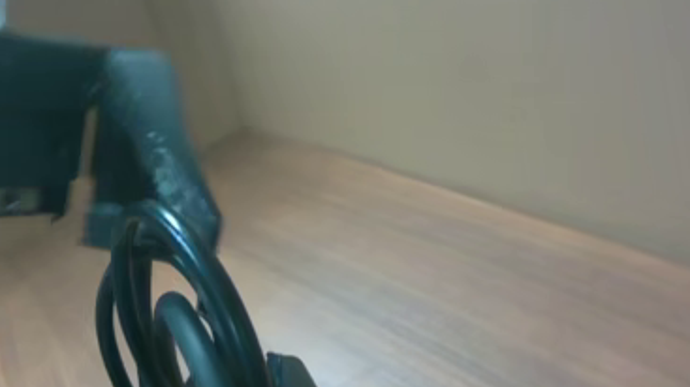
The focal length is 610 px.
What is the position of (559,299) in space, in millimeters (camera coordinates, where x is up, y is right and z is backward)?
(-102, 204, -632)

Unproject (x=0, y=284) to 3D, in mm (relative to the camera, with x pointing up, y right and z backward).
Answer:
(-136, -505, -838)

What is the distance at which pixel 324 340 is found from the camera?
63.4 centimetres

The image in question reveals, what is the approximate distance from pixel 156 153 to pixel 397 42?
0.662 metres

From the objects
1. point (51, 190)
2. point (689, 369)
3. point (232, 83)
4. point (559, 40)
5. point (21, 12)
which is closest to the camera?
point (51, 190)

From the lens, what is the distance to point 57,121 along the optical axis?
18.8 centimetres

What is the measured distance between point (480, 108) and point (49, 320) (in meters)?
0.597

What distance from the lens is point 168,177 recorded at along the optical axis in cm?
14.9

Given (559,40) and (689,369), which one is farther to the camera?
(559,40)

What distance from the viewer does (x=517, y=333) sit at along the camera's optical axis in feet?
1.974

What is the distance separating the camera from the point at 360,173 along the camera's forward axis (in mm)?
922

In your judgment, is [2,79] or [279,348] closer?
[2,79]

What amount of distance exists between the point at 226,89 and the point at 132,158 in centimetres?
96.4

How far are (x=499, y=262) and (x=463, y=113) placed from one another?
0.185 m

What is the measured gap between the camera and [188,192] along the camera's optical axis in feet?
0.474

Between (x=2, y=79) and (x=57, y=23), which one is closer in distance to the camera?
(x=2, y=79)

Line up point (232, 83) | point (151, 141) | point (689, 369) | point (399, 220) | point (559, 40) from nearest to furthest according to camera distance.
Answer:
point (151, 141) < point (689, 369) < point (559, 40) < point (399, 220) < point (232, 83)

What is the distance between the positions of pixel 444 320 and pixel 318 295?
0.143 metres

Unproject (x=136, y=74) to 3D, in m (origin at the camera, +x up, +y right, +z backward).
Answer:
(0.037, -0.064, -0.178)

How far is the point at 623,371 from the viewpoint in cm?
55.0

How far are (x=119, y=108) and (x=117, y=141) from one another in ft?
0.038

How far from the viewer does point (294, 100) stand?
1.012 meters

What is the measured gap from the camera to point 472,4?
2.212 feet
